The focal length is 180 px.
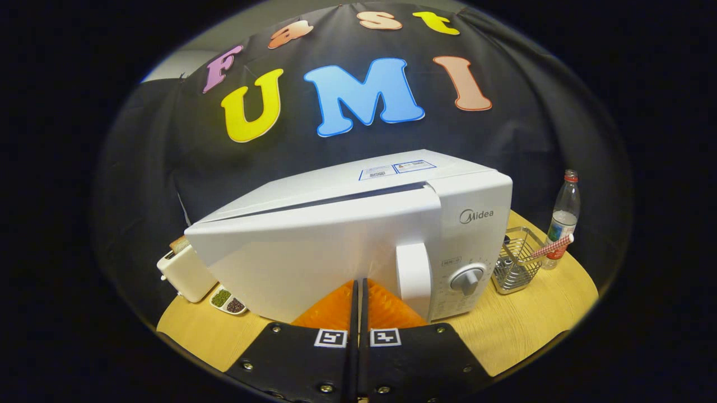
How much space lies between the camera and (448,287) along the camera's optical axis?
0.514 feet

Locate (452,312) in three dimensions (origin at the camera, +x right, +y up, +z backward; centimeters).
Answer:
(12.2, -16.3, -19.1)

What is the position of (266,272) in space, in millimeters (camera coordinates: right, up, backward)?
(-96, -72, -154)

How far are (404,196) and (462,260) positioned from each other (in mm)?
88

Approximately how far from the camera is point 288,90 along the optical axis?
0.466 meters

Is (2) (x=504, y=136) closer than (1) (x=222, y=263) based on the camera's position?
No

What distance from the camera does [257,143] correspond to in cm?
54.1

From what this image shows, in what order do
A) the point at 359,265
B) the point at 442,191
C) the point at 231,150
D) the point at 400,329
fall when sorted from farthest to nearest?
1. the point at 231,150
2. the point at 359,265
3. the point at 442,191
4. the point at 400,329

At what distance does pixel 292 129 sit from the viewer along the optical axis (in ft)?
1.712

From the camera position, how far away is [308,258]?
0.136 m

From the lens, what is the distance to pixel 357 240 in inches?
4.90

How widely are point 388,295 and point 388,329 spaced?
45 mm

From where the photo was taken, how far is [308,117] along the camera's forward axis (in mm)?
506

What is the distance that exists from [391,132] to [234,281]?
56.2 cm

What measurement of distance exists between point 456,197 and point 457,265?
2.96 inches

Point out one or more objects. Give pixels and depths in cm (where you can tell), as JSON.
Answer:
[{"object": "microwave", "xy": [391, 224], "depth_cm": 11.7}, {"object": "table", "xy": [526, 319]}]

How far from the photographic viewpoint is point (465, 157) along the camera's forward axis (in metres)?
0.500

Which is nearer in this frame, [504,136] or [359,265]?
[359,265]
